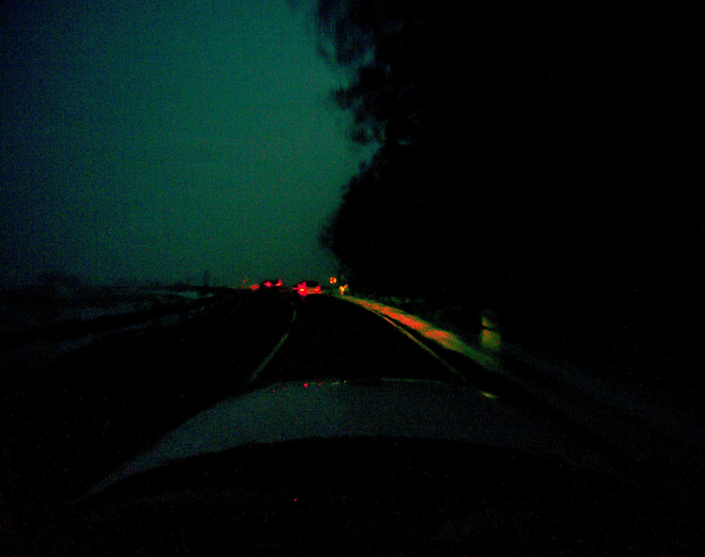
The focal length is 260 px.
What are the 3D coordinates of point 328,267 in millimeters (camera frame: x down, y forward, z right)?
(-911, 24828, -2748)

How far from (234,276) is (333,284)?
2792 cm

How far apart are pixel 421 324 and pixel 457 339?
6.06ft

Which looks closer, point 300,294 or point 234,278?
point 300,294

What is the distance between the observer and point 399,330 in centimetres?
768

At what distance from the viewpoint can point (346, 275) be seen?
83.5ft

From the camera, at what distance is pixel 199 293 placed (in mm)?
12933

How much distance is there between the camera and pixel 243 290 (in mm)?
46291

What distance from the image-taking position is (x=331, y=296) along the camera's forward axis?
21928 mm

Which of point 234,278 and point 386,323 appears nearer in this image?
point 386,323

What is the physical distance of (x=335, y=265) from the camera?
25.3m

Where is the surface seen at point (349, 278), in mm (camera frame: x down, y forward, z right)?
(110, 25418, -782)

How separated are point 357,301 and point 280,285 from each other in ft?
58.7

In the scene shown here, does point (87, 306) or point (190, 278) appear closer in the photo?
point (87, 306)

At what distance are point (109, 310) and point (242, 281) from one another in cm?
3228

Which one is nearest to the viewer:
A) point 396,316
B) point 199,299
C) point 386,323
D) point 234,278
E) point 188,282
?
point 386,323

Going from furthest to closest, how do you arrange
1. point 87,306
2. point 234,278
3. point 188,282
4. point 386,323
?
point 188,282 > point 234,278 > point 87,306 > point 386,323

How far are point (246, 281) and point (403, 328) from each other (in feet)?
146

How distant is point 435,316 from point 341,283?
37.1 feet

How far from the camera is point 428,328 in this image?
6982 millimetres

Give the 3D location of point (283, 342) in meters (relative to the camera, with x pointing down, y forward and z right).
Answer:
(1.61, 6.60, -1.86)

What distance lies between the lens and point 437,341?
599 cm

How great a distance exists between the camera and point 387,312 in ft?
34.5
